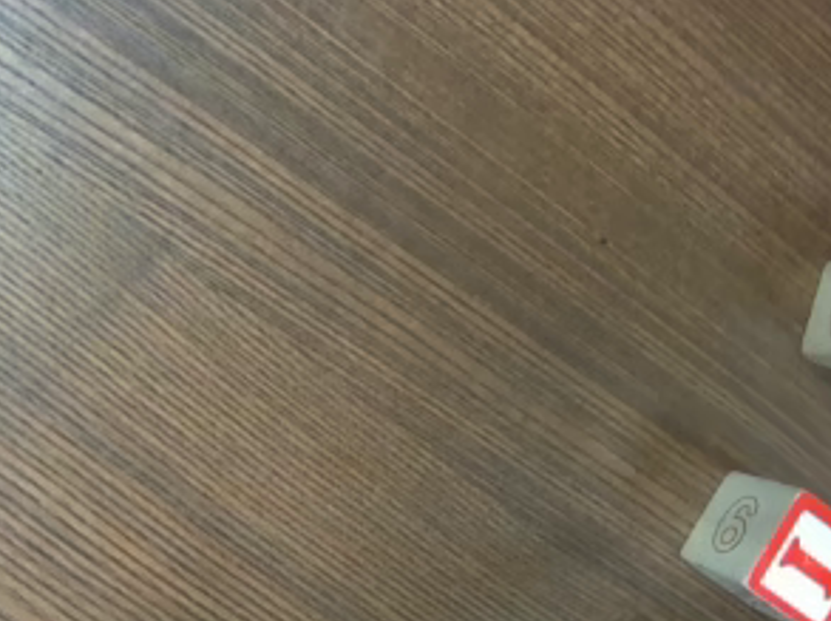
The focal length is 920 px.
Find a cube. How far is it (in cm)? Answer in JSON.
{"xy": [781, 551], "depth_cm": 23.5}
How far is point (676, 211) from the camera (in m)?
0.260
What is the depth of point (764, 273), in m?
0.267
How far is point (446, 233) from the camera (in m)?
0.245
